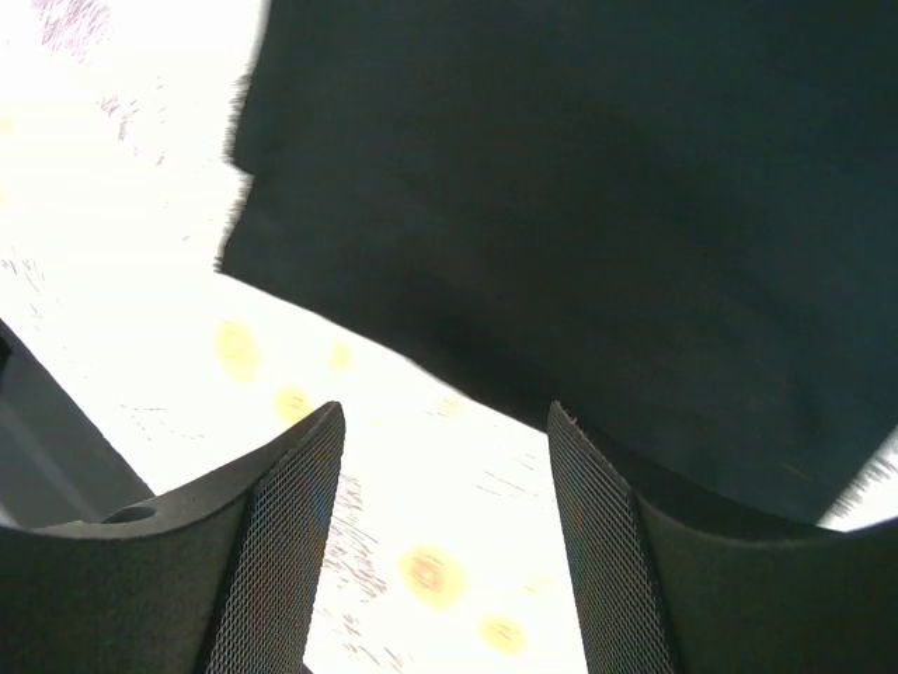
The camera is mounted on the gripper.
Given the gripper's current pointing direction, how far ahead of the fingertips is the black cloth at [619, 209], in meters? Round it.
Approx. 0.08 m.
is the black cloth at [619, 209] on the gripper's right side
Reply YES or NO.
YES.
